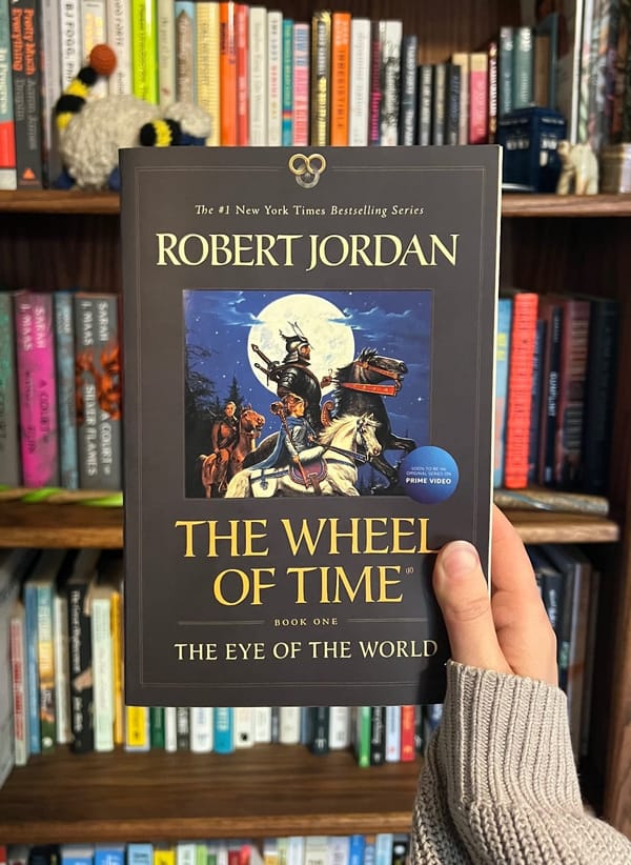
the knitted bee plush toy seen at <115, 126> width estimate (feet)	0.5
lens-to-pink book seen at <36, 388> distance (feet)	5.0
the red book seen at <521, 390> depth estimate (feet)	5.1
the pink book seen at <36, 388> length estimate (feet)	0.7
